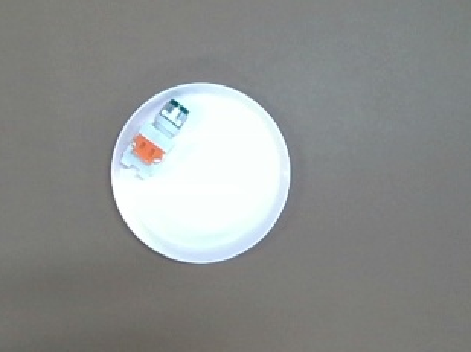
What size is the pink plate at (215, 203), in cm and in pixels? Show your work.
Actual span ≈ 18.7 cm
Opposite edges: (110, 172), (290, 172)
Span in the image = 290 - 110 = 180 px
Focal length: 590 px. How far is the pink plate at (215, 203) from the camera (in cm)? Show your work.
Distance = focal length * actual span / span in the image = 590 * 18.7 / 180 = 61.3 cm
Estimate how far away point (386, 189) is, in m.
0.62
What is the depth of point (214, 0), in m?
0.60
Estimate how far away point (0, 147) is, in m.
0.63
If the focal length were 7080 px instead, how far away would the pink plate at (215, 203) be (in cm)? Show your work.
Distance = focal length * actual span / span in the image = 7080 * 18.7 / 180 = 735.5 cm
